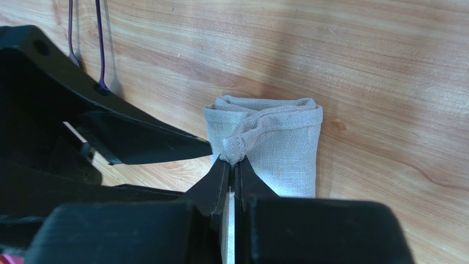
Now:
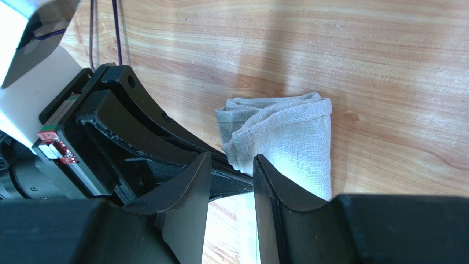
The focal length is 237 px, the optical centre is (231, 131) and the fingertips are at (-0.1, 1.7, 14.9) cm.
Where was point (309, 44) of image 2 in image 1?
[300, 47]
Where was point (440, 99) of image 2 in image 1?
[427, 115]
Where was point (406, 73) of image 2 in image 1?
[396, 86]
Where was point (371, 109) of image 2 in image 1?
[359, 120]
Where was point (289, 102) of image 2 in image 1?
[284, 108]
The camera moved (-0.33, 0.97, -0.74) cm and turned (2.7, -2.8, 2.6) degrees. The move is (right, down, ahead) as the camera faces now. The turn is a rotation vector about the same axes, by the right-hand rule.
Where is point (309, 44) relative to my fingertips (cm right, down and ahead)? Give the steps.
Same point in image 1: (300, 47)
Lens distortion: small
Corrected for the turn = (300, 47) rotated by (-2.7, 2.8, -2.6) degrees = (308, 55)
Parallax in y = 55 - 44 = 11 px
Pixels from centre = 55 - 131 = -76 px
Depth = (focal length * move down - pixels from centre * move ahead) / parallax = (237 * 0.97 - (-76) * (-0.74)) / 11 = (229.89 - 56.24) / 11 = 173.65 / 11 = 15.8 cm
Right of the camera = (x - centre x) * depth / focal length = (309 - 231) * 15.8 / 237 = 5.2 cm
Down from the camera = (y - centre y) * depth / focal length = (44 - 131) * 15.8 / 237 = -5.8 cm
Offset = (right, down, depth) - fingertips = (5.2, -5.8, 15.8) - (-0.1, 1.7, 14.9) = (5.3, -7.5, 0.9) cm
Between the fingers? no
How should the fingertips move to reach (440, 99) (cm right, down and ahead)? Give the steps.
Same point in image 1: (427, 115)
Lens distortion: small
Corrected for the turn = (427, 115) rotated by (-2.7, 2.8, -2.6) degrees = (446, 116)
Parallax in y = 116 - 99 = 17 px
Pixels from centre = 116 - 131 = -15 px
Depth = (focal length * move down - pixels from centre * move ahead) / parallax = (237 * 0.97 - (-15) * (-0.74)) / 17 = (229.89 - 11.1) / 17 = 218.79 / 17 = 12.9 cm
Right of the camera = (x - centre x) * depth / focal length = (440 - 231) * 12.9 / 237 = 11.4 cm
Down from the camera = (y - centre y) * depth / focal length = (99 - 131) * 12.9 / 237 = -1.7 cm
Offset = (right, down, depth) - fingertips = (11.4, -1.7, 12.9) - (-0.1, 1.7, 14.9) = (11.5, -3.4, -2.0) cm
Between the fingers? no
